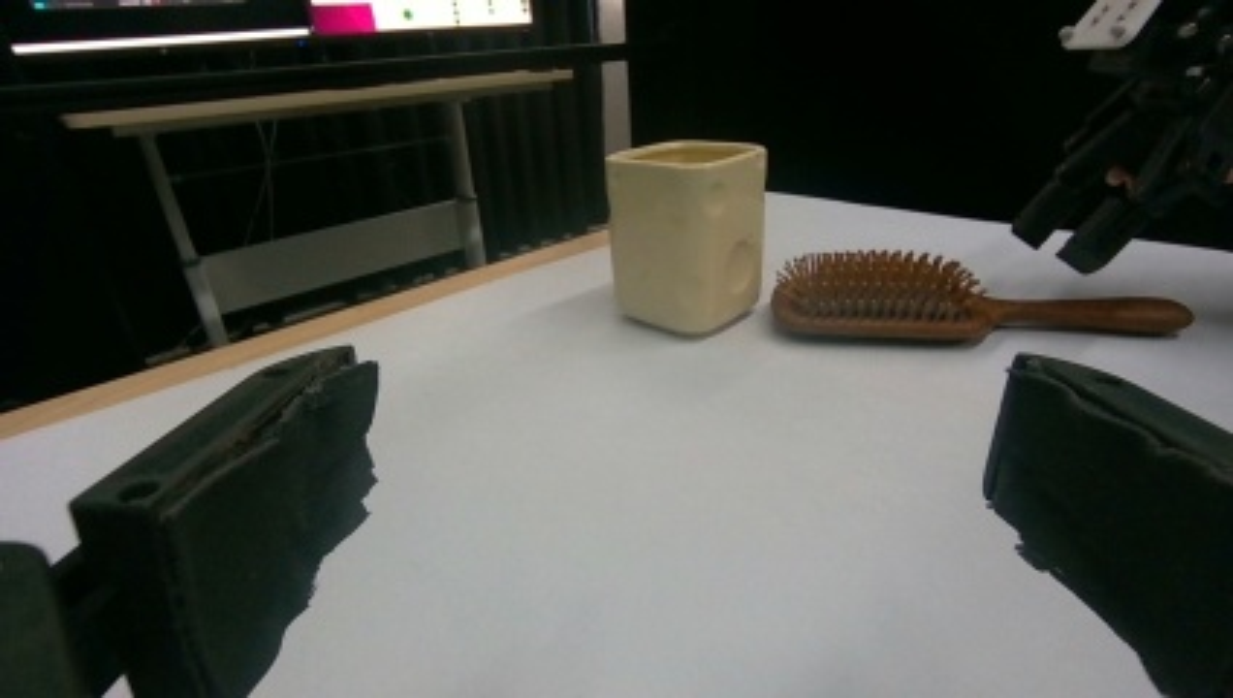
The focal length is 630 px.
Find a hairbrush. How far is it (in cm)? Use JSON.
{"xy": [876, 295], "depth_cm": 37.3}
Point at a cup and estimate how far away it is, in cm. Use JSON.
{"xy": [687, 184], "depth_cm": 35.9}
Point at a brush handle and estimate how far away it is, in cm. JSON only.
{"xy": [1132, 315], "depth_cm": 36.9}
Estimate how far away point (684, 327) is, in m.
0.400
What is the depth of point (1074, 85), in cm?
105.3
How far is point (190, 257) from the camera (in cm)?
146.4
